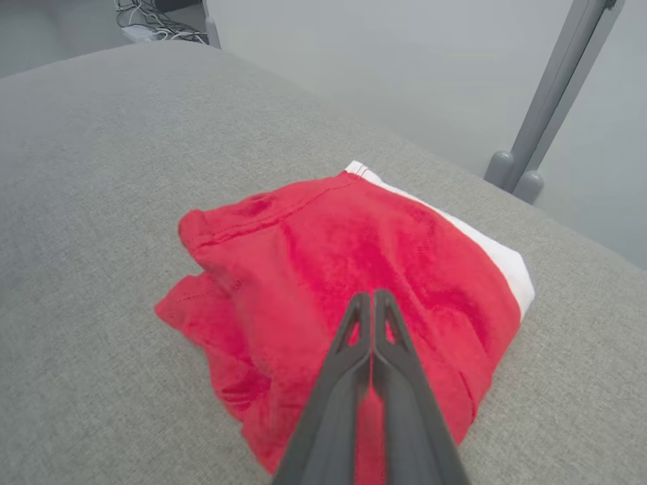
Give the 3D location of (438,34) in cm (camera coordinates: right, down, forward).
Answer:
(19.5, -35.5, 57.4)

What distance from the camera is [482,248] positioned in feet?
0.584

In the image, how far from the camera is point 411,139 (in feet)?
2.390

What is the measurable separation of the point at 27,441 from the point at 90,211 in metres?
0.160

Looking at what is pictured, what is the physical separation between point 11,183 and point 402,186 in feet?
1.067

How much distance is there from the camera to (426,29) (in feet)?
1.922

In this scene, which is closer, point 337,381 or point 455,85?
point 337,381

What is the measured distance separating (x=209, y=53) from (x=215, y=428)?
540mm

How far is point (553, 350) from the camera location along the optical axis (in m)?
0.181

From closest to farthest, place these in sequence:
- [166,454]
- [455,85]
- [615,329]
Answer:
[166,454] → [615,329] → [455,85]

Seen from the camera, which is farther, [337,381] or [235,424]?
[235,424]

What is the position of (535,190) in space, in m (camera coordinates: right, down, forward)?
(0.361, -0.091, 0.540)

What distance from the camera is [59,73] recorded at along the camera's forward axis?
0.468 meters

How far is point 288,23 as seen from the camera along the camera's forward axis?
33.38 inches

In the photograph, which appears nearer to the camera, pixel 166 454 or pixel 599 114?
pixel 166 454

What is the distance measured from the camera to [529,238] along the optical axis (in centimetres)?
25.5

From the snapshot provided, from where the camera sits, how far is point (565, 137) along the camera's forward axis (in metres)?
0.477

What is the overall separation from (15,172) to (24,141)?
0.056m

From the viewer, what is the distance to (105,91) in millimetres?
419

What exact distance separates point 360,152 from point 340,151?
0.019m

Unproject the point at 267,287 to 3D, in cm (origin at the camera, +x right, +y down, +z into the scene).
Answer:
(-2.3, 1.9, 14.2)

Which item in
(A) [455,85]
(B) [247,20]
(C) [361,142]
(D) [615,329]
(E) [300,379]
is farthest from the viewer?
(B) [247,20]

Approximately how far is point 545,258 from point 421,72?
517 millimetres
